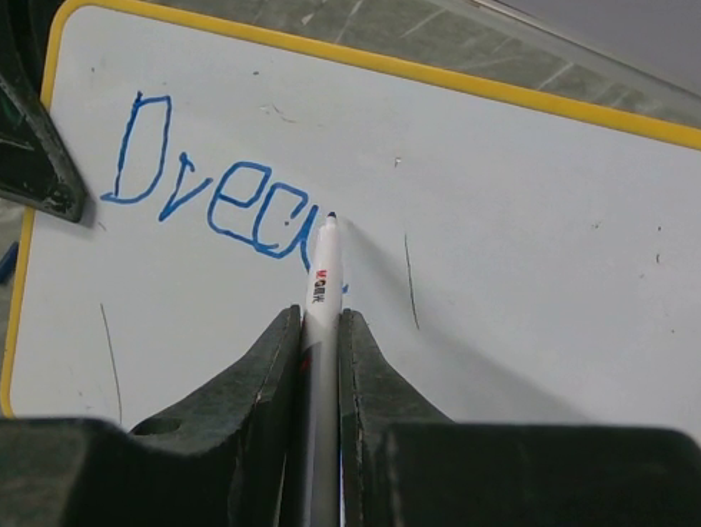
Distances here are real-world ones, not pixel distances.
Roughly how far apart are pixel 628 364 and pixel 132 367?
0.197m

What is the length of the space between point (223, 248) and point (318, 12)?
0.486m

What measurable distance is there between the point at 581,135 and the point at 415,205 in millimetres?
60

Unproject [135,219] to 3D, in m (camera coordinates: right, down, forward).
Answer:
(-0.092, -0.019, 0.239)

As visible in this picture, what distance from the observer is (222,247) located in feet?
0.748

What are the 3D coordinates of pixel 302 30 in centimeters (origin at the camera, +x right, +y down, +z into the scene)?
(-5.3, -25.8, 61.8)

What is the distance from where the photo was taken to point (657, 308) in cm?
18.4

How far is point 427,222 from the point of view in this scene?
0.202m

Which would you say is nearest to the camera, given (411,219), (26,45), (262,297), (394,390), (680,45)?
(394,390)

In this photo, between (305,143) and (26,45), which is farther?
(26,45)

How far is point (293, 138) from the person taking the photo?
0.215 metres

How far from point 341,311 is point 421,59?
1.672 feet

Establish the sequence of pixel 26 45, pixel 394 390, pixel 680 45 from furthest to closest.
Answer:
pixel 680 45 > pixel 26 45 > pixel 394 390

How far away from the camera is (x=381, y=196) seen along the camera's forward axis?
20.7cm

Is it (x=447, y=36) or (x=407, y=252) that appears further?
(x=447, y=36)

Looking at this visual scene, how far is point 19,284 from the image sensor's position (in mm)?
258

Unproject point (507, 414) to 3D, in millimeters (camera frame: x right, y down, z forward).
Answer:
(55, 53, 200)

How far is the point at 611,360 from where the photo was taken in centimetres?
18.9

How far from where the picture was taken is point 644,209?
0.182 m

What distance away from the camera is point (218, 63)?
0.221m

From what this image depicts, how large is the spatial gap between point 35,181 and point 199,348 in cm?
10.3

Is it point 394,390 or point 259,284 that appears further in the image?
point 259,284

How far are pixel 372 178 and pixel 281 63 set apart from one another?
57 millimetres
